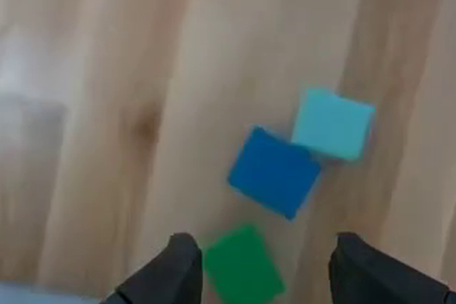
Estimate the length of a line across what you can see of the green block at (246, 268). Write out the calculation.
Physical size ≈ 3.2 cm
Opposite edges: (212, 289), (270, 255)
Size in pixels = sqrt((270 - 212)^2 + (289 - 255)^2) = 67 px
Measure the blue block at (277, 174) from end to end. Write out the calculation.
Physical size ≈ 4.0 cm
Opposite edges: (237, 154), (310, 190)
Size in pixels = sqrt((310 - 237)^2 + (190 - 154)^2) = 81 px
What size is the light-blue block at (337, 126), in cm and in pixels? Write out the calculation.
Physical size ≈ 3.8 cm
Opposite edges: (297, 113), (367, 137)
Size in pixels = sqrt((367 - 297)^2 + (137 - 113)^2) = 74 px
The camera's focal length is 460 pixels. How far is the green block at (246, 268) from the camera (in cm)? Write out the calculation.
Distance = focal length * physical size / size in pixels = 460 * 3.2 / 67 = 22.0 cm
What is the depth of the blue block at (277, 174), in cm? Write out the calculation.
Distance = focal length * physical size / size in pixels = 460 * 4.0 / 81 = 22.7 cm
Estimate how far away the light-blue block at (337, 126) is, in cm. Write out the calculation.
Distance = focal length * physical size / size in pixels = 460 * 3.8 / 74 = 23.6 cm
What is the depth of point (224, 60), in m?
0.223
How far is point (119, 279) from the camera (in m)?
0.224
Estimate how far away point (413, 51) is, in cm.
24.6
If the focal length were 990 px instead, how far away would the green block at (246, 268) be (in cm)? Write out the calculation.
Distance = focal length * physical size / size in pixels = 990 * 3.2 / 67 = 47.3 cm
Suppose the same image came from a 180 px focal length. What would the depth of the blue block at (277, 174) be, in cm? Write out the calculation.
Distance = focal length * physical size / size in pixels = 180 * 4.0 / 81 = 8.9 cm
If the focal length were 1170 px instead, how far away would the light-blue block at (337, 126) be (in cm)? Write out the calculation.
Distance = focal length * physical size / size in pixels = 1170 * 3.8 / 74 = 60.1 cm
